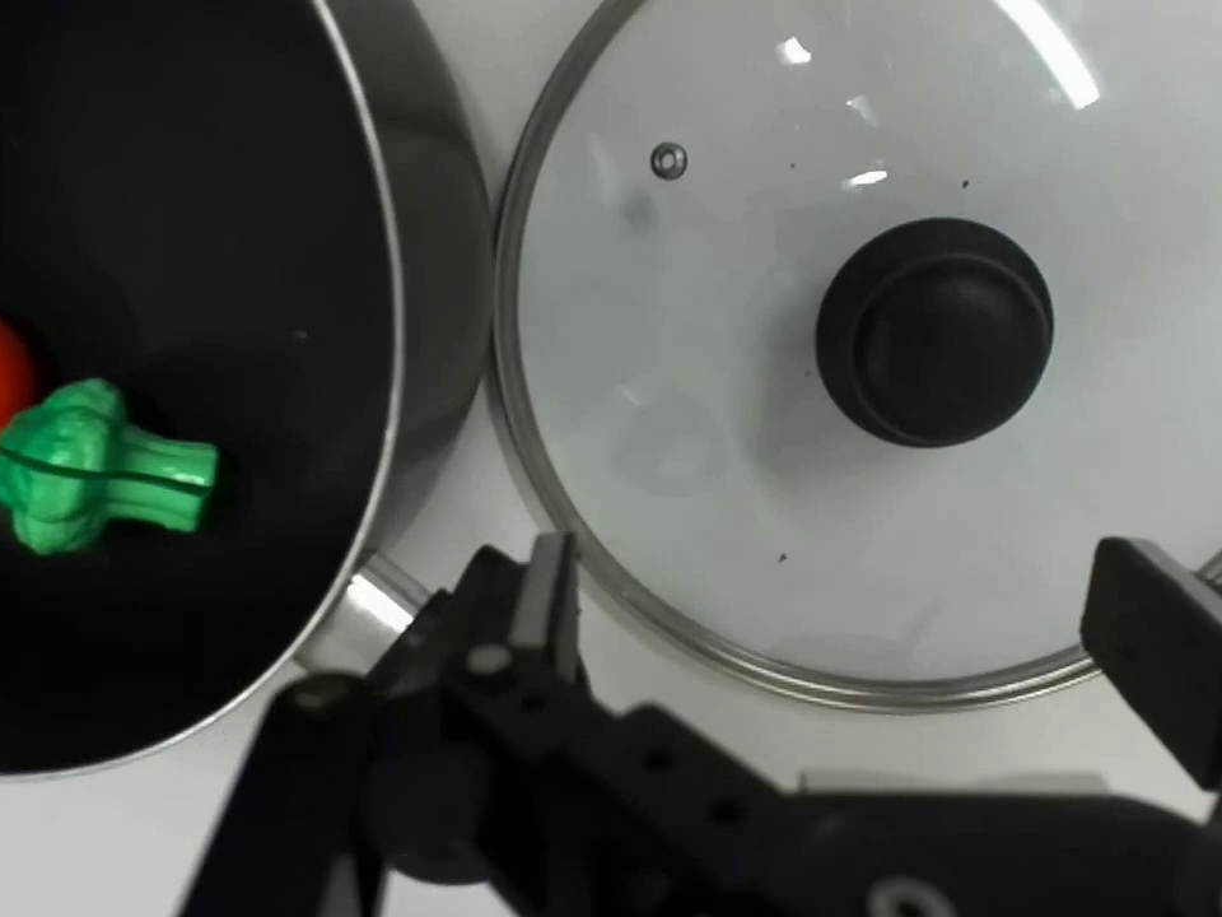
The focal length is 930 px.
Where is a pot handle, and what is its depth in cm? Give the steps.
Location: (365, 622)
Edges: (335, 605), (390, 646)
Span in the image = sqrt((390 - 335)^2 + (646 - 605)^2) = 69 px
Actual span ≈ 1.6 cm
Depth = focal length * actual span / span in the image = 930 * 1.6 / 69 = 21.6 cm
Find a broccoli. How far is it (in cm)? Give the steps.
Location: (83, 469)
Edges: (89, 379), (111, 519)
Span in the image = sqrt((111 - 89)^2 + (519 - 379)^2) = 142 px
Actual span ≈ 4.3 cm
Depth = focal length * actual span / span in the image = 930 * 4.3 / 142 = 28.2 cm
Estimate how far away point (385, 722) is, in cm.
10.7
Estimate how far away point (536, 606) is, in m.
0.131
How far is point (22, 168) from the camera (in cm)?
29.0
